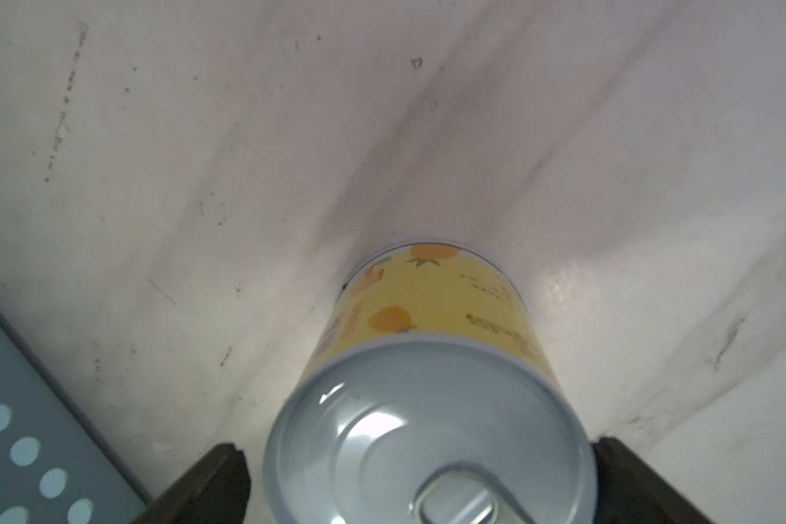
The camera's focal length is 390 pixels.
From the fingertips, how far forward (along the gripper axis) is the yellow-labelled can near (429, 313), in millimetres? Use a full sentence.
Projected onto the approach axis, the distance from the fingertips to the yellow-labelled can near (429, 313) comes to 10 mm.

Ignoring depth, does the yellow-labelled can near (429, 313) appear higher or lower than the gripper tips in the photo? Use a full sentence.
The yellow-labelled can near (429, 313) is higher in the photo.

